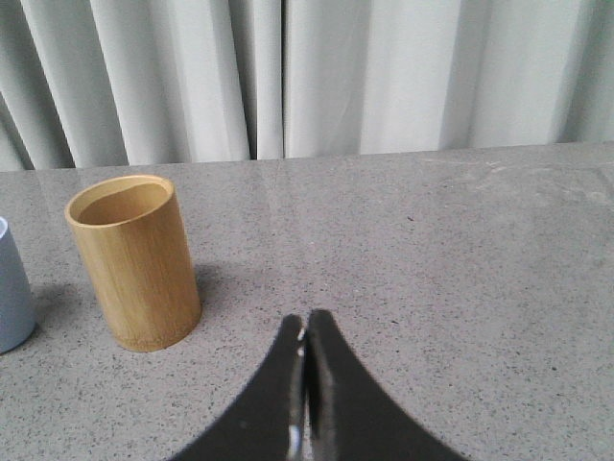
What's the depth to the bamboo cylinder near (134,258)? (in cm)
35.0 centimetres from the camera.
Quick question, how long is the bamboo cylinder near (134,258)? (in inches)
Probably 5.9 inches.
